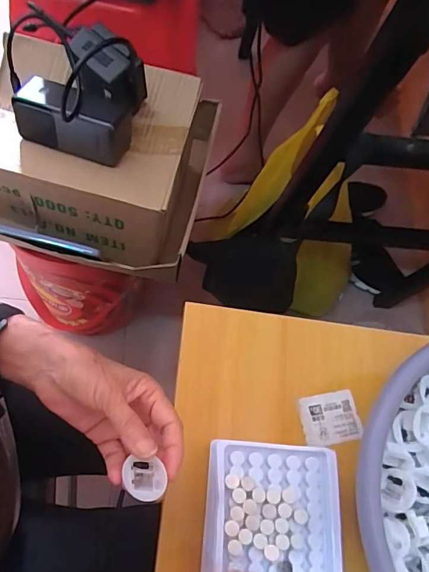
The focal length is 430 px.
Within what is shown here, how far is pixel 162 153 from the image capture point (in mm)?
533

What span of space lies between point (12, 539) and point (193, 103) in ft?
1.780

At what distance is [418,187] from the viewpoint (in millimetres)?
1179

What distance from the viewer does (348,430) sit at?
43.8 cm

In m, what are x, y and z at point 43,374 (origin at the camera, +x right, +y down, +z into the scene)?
(-0.128, 0.066, 0.297)

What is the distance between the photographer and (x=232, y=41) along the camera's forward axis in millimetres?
1345

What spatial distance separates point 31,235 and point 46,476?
307mm

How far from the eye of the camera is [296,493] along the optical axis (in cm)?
34.1

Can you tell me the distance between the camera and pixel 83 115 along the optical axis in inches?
18.36

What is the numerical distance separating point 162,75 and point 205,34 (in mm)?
862

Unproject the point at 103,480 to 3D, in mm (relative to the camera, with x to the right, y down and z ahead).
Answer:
(-141, 245, 494)

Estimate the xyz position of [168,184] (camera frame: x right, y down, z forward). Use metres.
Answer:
(-0.059, -0.108, 0.502)

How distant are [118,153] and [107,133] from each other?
32 mm

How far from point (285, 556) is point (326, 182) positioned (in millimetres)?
475

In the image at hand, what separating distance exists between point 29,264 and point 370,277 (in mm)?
767

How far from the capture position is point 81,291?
0.699 meters

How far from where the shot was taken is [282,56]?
0.883m

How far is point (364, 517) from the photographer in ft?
1.137
